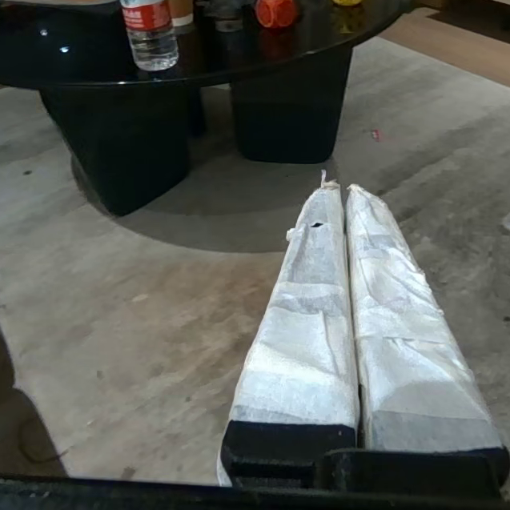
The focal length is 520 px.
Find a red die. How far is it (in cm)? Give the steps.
Pixel: (276, 4)
Edges: (255, 9), (296, 9)
Size in the image = 296 - 255 = 41 px
Actual size ≈ 6.9 cm
Depth = focal length · actual size / size in the image = 520 · 6.9 / 41 = 87.5 cm
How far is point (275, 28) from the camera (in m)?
0.876
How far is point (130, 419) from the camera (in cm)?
81.9
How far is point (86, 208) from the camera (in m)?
1.235
